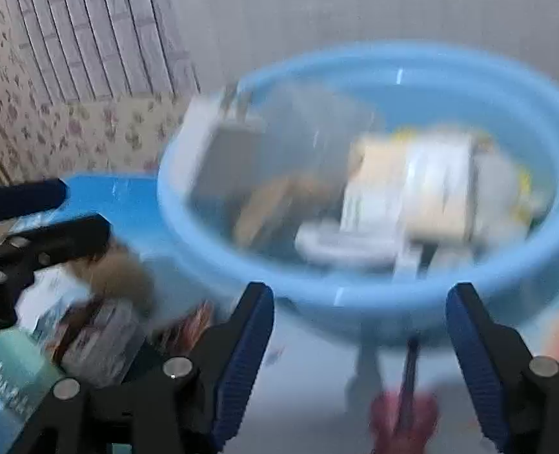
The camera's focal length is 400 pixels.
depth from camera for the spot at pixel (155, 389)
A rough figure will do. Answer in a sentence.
The depth of the spot at pixel (155, 389) is 0.08 m.

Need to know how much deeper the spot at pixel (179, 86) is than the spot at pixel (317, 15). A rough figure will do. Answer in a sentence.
With the spot at pixel (317, 15) set to zero depth, the spot at pixel (179, 86) sits at 0.22 m.

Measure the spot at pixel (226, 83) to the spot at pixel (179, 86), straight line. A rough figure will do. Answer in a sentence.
The 3D distance between the spot at pixel (226, 83) and the spot at pixel (179, 86) comes to 0.13 m.

